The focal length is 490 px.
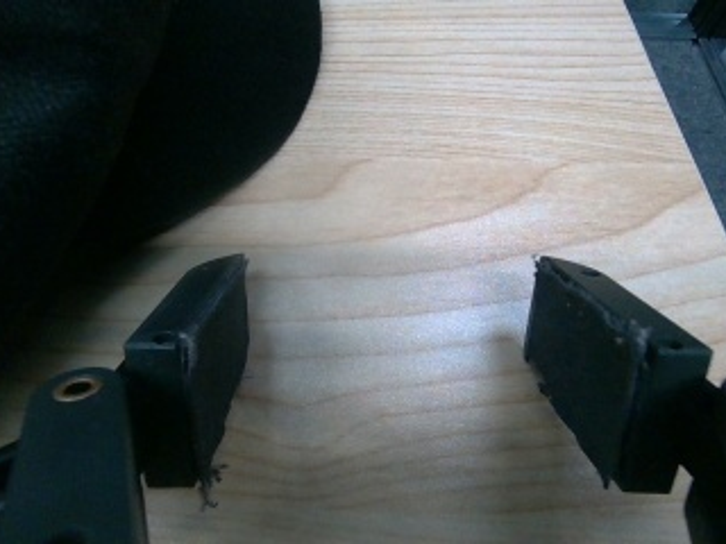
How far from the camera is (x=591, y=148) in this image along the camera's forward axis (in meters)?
0.142

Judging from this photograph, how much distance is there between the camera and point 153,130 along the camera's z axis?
11.7 cm

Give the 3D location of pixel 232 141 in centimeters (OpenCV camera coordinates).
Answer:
(-3.5, -3.5, 12.9)

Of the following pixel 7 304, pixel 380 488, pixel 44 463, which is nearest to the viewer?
pixel 44 463

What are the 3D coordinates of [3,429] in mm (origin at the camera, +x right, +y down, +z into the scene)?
(-75, 33, 99)

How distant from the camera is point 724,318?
0.387 ft

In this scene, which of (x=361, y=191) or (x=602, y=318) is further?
(x=361, y=191)

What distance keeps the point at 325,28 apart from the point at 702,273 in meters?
0.132

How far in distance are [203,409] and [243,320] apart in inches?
1.14

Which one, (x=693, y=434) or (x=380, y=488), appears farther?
(x=380, y=488)

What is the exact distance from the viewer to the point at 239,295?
0.293 ft

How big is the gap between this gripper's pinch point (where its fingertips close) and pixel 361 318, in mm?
6

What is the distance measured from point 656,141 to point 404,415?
10.8cm

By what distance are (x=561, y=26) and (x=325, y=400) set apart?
0.147 metres

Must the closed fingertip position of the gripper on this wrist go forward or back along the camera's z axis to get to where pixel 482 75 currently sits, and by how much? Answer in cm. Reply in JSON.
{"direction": "forward", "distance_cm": 4.2}

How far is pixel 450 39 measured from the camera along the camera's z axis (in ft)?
0.534

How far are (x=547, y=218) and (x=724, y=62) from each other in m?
1.403

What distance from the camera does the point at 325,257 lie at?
0.398 ft

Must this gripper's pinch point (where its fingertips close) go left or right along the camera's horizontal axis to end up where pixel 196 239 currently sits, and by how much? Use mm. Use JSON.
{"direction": "left", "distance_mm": 45}

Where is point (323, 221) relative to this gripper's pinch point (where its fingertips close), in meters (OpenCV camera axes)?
(-0.014, -0.020, 0.014)

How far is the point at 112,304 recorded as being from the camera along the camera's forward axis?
11.3cm

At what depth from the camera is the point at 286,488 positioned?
96 mm

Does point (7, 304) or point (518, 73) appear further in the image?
point (518, 73)

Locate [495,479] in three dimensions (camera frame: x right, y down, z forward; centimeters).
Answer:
(2.6, 4.1, 9.8)

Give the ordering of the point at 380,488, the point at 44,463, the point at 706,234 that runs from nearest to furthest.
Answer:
the point at 44,463, the point at 380,488, the point at 706,234

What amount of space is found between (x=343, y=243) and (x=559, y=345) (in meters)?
0.058

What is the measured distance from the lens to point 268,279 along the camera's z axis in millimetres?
118
